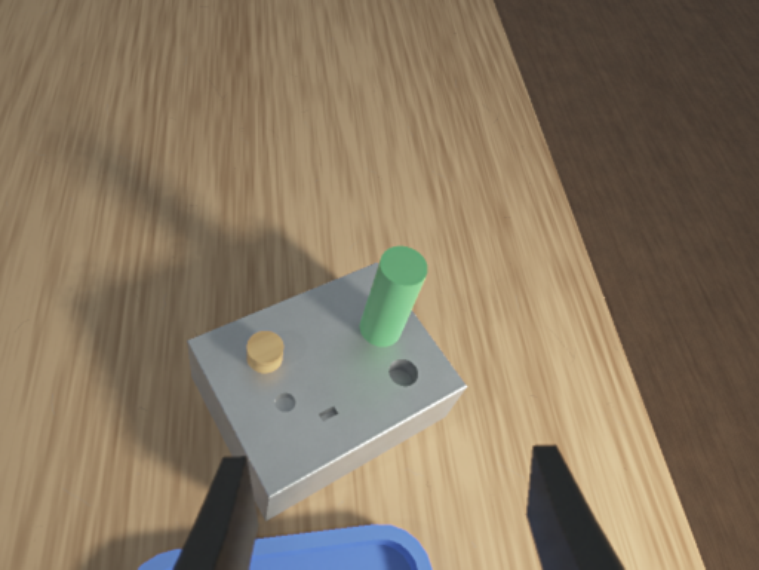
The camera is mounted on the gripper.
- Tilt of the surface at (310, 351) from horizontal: 0°
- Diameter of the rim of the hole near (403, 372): 2 cm
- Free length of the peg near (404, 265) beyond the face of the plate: 7 cm
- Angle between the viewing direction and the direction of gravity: 36°
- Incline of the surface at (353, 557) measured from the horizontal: 0°
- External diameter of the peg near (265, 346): 2 cm
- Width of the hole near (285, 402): 1 cm
